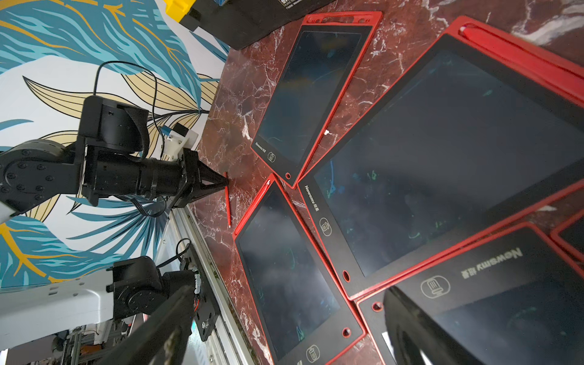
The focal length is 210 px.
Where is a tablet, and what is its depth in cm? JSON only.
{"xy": [463, 151], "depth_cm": 16.2}
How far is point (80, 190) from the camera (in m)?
0.276
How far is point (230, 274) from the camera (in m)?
0.373
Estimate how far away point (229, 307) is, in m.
0.374
